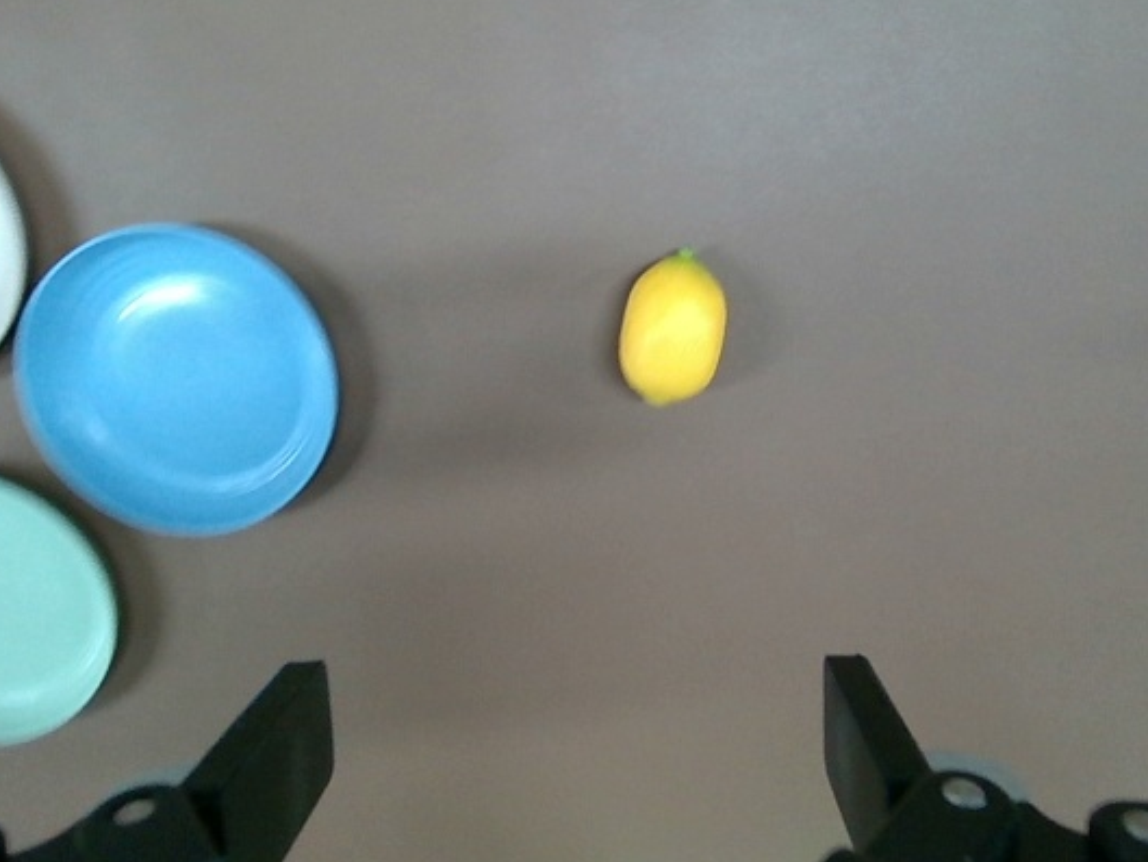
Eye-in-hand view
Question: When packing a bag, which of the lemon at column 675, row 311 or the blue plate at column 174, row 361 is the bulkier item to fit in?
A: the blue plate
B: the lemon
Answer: A

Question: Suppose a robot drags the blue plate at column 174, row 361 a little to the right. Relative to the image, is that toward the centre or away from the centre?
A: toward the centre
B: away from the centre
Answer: A

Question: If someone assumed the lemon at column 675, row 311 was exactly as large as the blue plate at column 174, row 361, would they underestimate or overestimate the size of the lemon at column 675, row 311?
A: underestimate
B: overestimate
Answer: B

